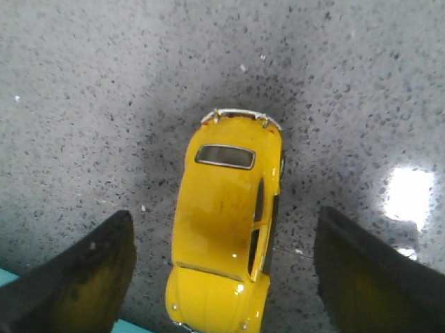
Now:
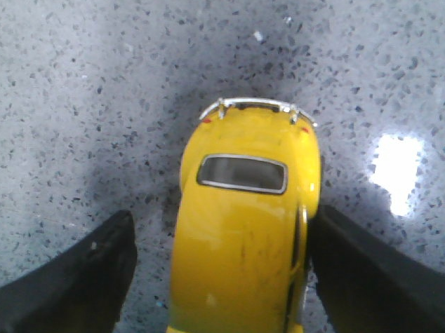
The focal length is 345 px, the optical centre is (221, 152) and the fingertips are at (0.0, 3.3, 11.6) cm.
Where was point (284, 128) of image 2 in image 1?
[257, 129]
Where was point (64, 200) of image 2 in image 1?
[99, 183]
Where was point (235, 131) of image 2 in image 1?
[223, 130]
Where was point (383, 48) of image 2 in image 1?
[327, 77]
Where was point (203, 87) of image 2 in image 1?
[203, 102]
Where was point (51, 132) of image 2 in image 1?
[93, 132]
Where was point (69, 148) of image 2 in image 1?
[106, 145]
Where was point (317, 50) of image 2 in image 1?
[283, 78]
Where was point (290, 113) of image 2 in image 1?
[263, 120]
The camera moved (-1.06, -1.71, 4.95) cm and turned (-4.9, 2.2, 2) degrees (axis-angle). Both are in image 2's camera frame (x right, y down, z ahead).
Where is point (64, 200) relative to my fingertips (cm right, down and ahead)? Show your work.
Same point in image 1: (99, 183)
Lens distortion: small
Without the rotation = (99, 183) rotated by (4.9, -2.2, -2) degrees = (85, 158)
Disparity in y = 158 - 200 = -42 px
Pixels from centre = 158 - 152 = 6 px
Depth = (focal length * move down - pixels from centre * move ahead) / disparity = (345 * (-1.71) - 6 * 4.95) / (-42) = (-589.95 - 29.7) / (-42) = -619.65 / (-42) = 14.8 cm
Right of the camera = (x - centre x) * depth / focal length = (64 - 221) * 14.8 / 345 = -6.7 cm
Down from the camera = (y - centre y) * depth / focal length = (200 - 152) * 14.8 / 345 = 2.1 cm
From the fingertips = (right, down, depth) - fingertips = (-6.7, 2.1, 14.8) - (0.0, 3.3, 11.6) = (-6.7, -1.2, 3.2) cm
Would closing now pinch that exact spot? no
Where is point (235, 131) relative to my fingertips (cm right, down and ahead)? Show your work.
Same point in image 1: (223, 130)
Lens distortion: small
Without the rotation = (223, 130) rotated by (4.9, -2.2, -2) degrees = (208, 100)
Disparity in y = 100 - 131 = -31 px
Pixels from centre = 100 - 152 = -52 px
Depth = (focal length * move down - pixels from centre * move ahead) / disparity = (345 * (-1.71) - (-52) * 4.95) / (-31) = (-589.95 - (-257.4)) / (-31) = -332.55 / (-31) = 10.7 cm
Right of the camera = (x - centre x) * depth / focal length = (235 - 221) * 10.7 / 345 = 0.4 cm
Down from the camera = (y - centre y) * depth / focal length = (131 - 152) * 10.7 / 345 = -0.7 cm
From the fingertips = (right, down, depth) - fingertips = (0.4, -0.7, 10.7) - (0.0, 3.3, 11.6) = (0.4, -4.0, -0.9) cm
Would closing now pinch that exact spot? no
